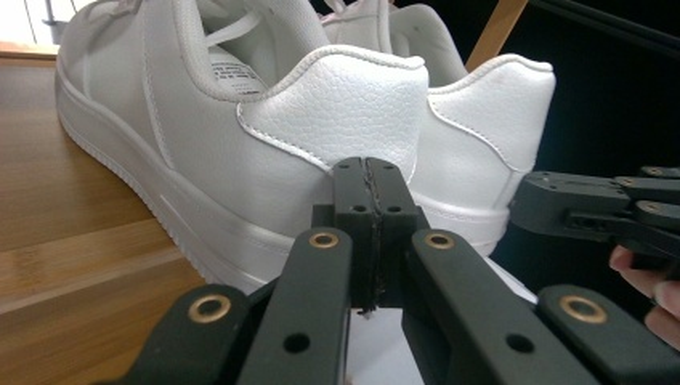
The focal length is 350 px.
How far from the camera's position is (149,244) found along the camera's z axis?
0.521 ft

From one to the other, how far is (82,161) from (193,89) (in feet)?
0.379

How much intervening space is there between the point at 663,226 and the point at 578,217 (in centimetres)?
2.8

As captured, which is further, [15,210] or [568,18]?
[568,18]

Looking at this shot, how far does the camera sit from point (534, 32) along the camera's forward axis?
104.2 centimetres

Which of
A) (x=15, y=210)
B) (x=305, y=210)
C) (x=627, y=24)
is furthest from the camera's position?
(x=627, y=24)

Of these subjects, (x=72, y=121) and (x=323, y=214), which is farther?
(x=72, y=121)

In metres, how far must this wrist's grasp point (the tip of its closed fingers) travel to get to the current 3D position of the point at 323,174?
0.011

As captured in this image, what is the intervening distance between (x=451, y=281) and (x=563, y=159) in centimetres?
116.6

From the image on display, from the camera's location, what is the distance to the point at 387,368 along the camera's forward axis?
346mm

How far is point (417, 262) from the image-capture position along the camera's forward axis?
0.071 meters

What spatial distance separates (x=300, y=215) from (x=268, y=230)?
1.3 centimetres

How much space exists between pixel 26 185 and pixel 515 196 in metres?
0.226

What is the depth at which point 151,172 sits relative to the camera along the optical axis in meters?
0.148

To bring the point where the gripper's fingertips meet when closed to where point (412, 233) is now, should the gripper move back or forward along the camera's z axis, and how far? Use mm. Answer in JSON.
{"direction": "back", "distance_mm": 23}

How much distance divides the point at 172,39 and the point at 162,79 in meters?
0.015

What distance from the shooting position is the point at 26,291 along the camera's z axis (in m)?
0.125

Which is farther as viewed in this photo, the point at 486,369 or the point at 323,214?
the point at 323,214

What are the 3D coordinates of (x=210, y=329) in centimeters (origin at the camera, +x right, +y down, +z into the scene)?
(-2.0, 2.2, 5.5)

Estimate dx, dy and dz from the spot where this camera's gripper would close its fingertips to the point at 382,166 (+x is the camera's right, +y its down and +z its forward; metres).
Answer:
(0.009, -0.004, 0.002)

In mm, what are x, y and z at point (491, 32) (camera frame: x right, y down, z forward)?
(139, -147, 318)

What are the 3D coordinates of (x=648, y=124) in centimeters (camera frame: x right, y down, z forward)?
(79.3, -17.6, 88.8)

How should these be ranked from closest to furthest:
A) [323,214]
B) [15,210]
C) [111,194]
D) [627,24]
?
[323,214] → [15,210] → [111,194] → [627,24]

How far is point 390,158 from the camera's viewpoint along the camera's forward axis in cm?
12.7

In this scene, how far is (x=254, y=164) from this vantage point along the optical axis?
0.348 feet

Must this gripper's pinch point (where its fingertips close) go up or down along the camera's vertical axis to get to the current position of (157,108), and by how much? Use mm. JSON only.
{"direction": "up", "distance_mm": 27}

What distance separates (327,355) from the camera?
0.049 metres
